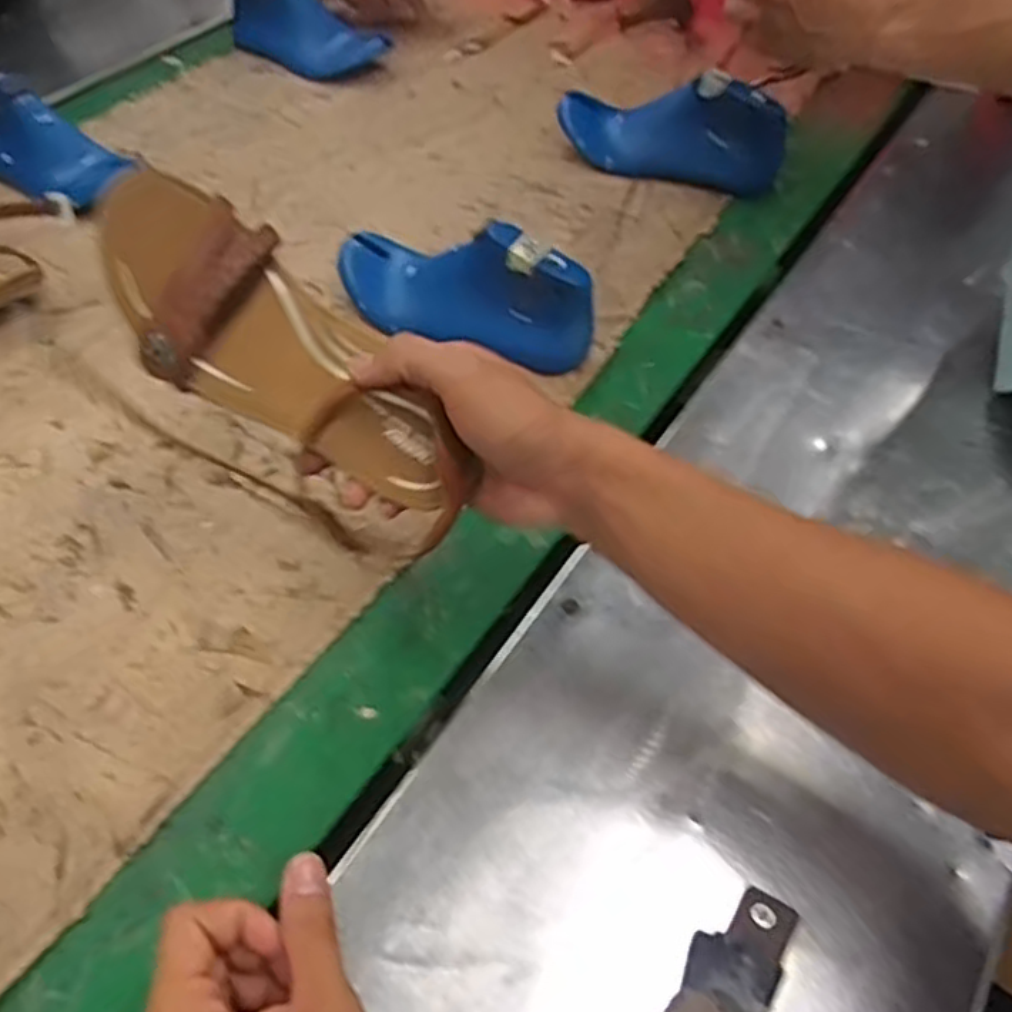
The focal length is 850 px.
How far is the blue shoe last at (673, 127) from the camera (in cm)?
85.7
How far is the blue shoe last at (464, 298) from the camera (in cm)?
68.2
